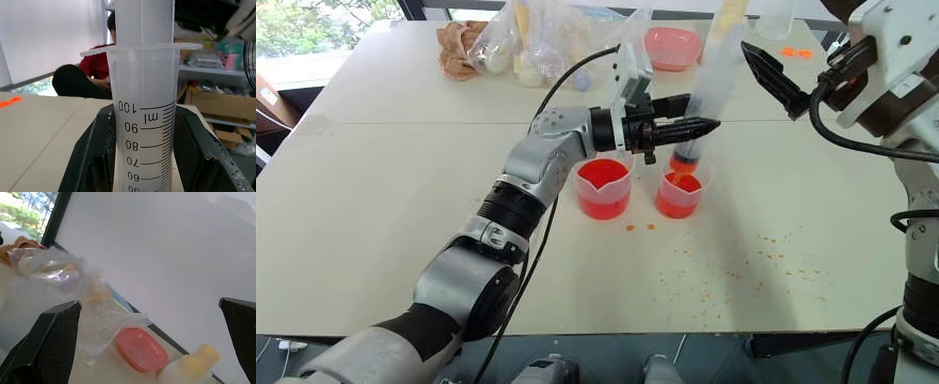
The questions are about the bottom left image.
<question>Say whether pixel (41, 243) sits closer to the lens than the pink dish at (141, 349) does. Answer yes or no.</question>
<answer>No</answer>
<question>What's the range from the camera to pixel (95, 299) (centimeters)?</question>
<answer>57.6</answer>
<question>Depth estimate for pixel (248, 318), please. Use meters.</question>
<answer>0.079</answer>
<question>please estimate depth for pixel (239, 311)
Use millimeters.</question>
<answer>86</answer>
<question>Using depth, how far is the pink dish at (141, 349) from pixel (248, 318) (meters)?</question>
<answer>0.471</answer>
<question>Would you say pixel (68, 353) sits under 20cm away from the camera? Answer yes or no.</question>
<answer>Yes</answer>
